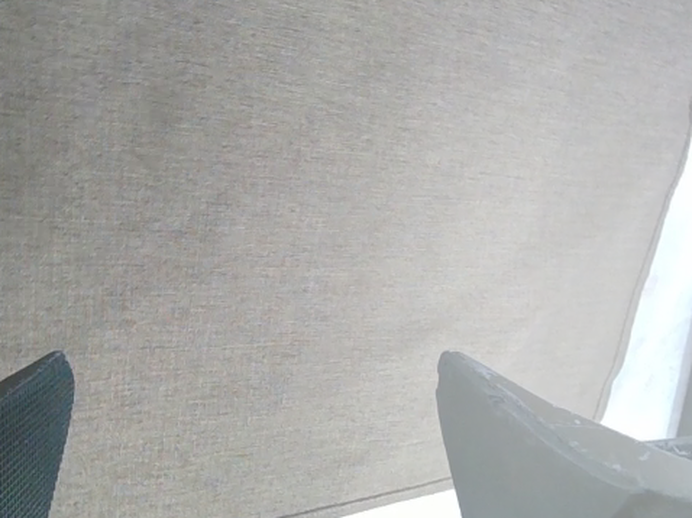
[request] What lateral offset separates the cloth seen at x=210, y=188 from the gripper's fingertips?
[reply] left: 1.8cm
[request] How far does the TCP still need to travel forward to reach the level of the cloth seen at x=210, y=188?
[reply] about 10.9cm
